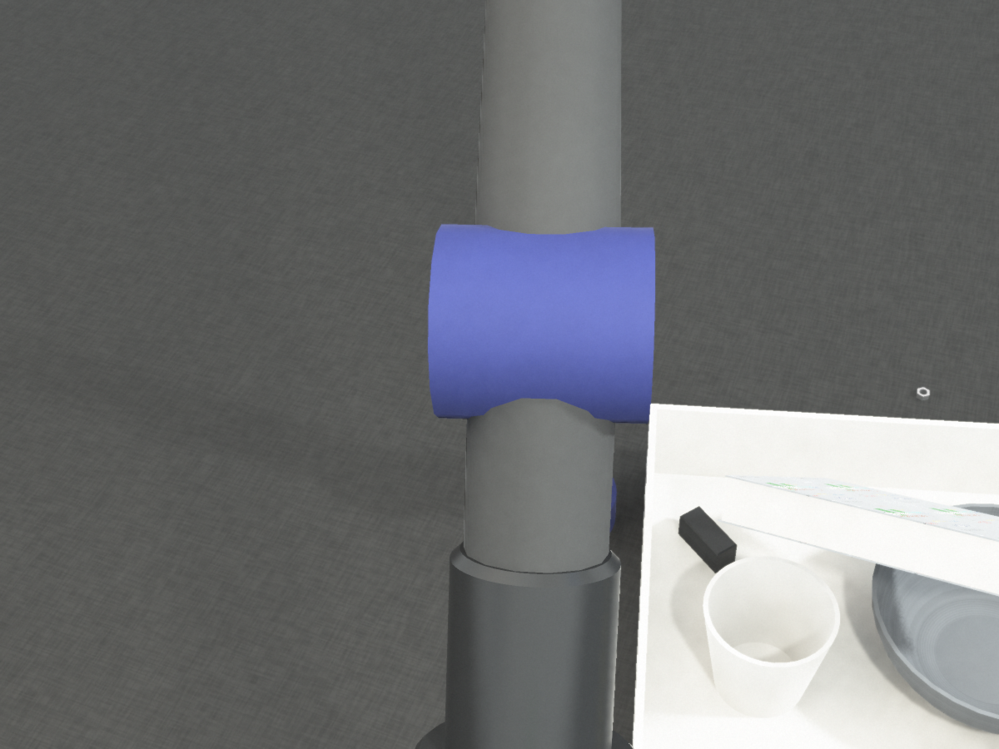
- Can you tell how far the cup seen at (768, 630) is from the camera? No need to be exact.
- Approximately 0.92m.
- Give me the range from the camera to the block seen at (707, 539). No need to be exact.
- Approximately 0.98m.
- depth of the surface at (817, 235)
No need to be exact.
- Approximately 1.26m.
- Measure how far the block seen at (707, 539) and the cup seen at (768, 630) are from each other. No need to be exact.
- Approximately 0.08m.
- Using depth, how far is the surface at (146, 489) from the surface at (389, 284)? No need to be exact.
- Approximately 0.30m.
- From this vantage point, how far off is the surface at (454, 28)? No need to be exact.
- Approximately 1.55m.
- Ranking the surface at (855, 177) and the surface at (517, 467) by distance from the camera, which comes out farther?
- The surface at (855, 177).
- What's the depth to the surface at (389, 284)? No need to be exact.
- Approximately 1.23m.
